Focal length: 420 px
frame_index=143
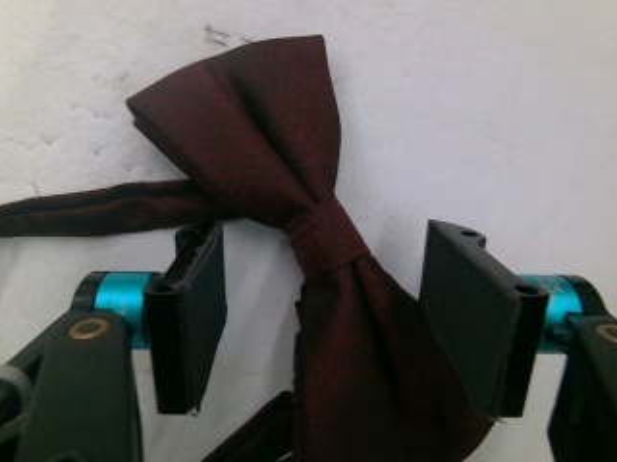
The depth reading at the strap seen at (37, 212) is 0.113 m.
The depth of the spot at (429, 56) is 0.131 m.
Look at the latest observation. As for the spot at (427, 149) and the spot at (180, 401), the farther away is the spot at (427, 149).
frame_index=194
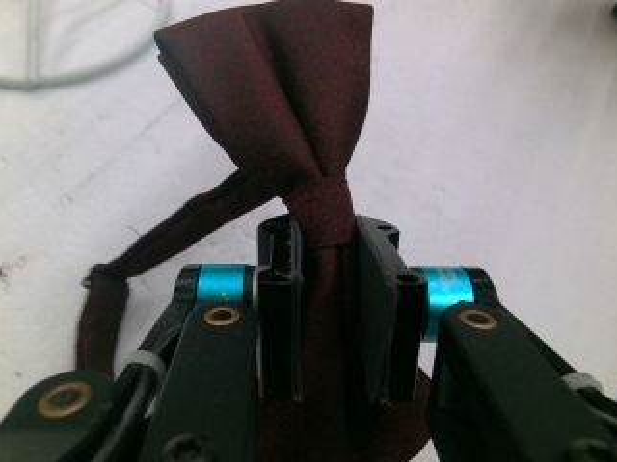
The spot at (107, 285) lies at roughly 0.170 m from the camera.
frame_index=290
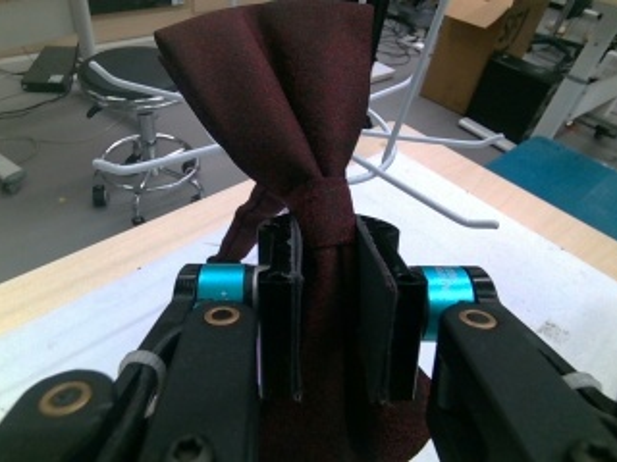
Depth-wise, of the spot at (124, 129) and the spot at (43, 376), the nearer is the spot at (43, 376).
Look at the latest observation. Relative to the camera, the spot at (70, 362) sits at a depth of 0.310 m.
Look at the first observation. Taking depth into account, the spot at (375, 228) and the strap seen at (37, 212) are 0.096 m apart.
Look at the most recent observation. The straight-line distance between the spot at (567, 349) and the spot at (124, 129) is 1.764 m.
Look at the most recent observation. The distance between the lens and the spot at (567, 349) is 0.396 m.
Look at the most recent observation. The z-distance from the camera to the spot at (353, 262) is 0.091 m.
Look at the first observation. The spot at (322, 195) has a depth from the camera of 0.106 m.
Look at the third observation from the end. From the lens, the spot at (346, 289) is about 0.088 m away.
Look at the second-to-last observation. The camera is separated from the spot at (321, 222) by 0.089 m.
